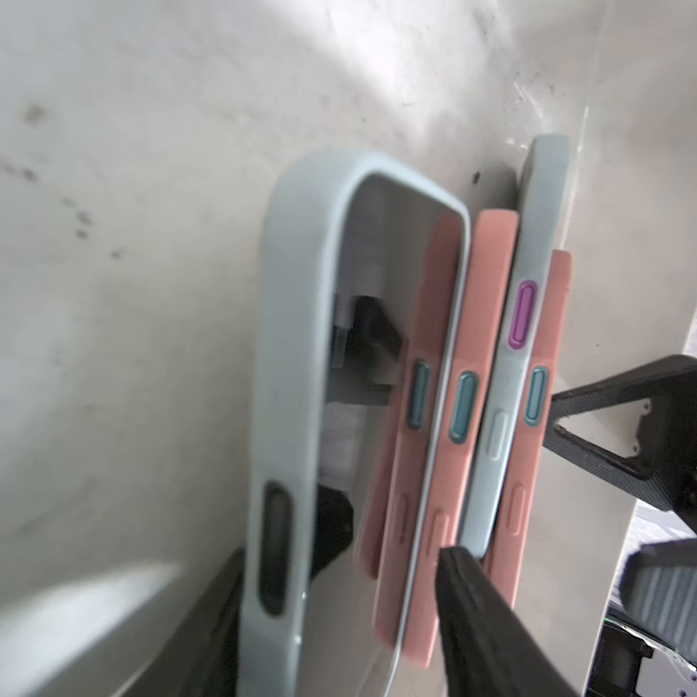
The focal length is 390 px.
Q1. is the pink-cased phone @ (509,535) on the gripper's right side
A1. yes

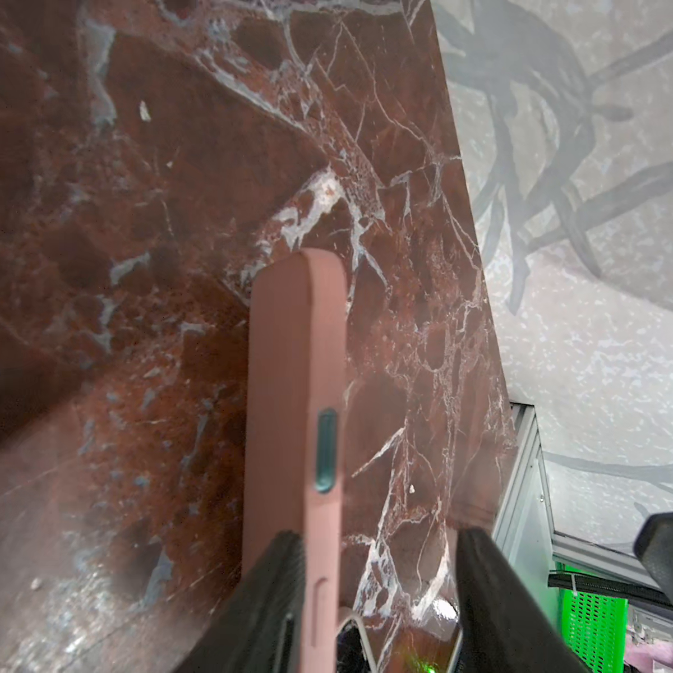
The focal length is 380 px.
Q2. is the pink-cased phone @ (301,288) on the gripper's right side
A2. no

